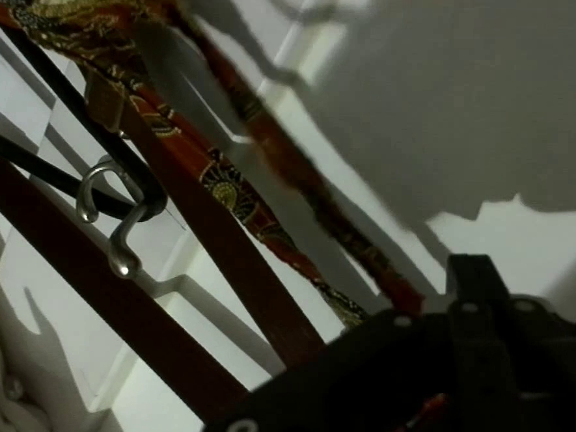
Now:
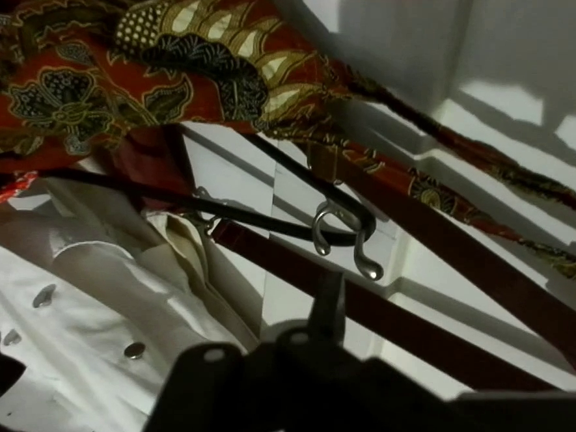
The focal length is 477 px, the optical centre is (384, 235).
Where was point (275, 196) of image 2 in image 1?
[50, 125]
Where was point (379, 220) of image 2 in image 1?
[170, 199]
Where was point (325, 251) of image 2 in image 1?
[88, 217]
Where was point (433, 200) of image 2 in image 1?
[227, 197]
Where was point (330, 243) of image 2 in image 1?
[99, 208]
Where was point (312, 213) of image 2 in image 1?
[90, 163]
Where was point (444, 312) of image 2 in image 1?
[222, 331]
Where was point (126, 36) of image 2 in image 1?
out of view
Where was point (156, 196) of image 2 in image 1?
out of view
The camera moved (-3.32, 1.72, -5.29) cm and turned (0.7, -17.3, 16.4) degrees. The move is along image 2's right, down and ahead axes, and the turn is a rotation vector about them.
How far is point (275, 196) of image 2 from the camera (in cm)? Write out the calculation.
Match in image 1: (50, 125)
Lens distortion: small
With the camera's turn undone = (50, 125) rotated by (-0.7, 17.3, -16.4) degrees = (217, 212)
Disparity in x = 217 - 275 = -58 px
Pixels from centre = 217 - 384 = -167 px
Depth = (focal length * move right - pixels from centre * move ahead) / disparity = (477 * (-3.32) - (-167) * (-5.29)) / (-58) = (-1583.64 - 883.43) / (-58) = -2467.07 / (-58) = 42.5 cm
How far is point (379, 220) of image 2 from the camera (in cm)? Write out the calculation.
Match in image 1: (170, 199)
Lens distortion: small
With the camera's turn undone = (170, 199) rotated by (-0.7, 17.3, -16.4) degrees = (324, 245)
Disparity in x = 324 - 379 = -55 px
Pixels from centre = 324 - 384 = -60 px
Depth = (focal length * move right - pixels from centre * move ahead) / disparity = (477 * (-3.32) - (-60) * (-5.29)) / (-55) = (-1583.64 - 317.4) / (-55) = -1901.04 / (-55) = 34.6 cm
